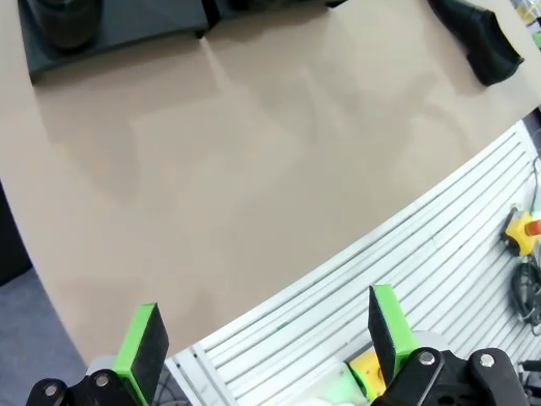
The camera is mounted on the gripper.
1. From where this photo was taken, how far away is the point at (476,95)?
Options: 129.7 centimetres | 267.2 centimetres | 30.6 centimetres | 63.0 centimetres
63.0 centimetres
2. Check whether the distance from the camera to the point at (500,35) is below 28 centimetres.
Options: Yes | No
No
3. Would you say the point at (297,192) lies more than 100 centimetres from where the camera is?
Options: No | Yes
No
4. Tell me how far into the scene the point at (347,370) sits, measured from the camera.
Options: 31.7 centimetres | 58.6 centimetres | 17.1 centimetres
58.6 centimetres
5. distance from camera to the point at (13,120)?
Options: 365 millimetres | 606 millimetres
365 millimetres
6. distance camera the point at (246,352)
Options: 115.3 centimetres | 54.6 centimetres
54.6 centimetres
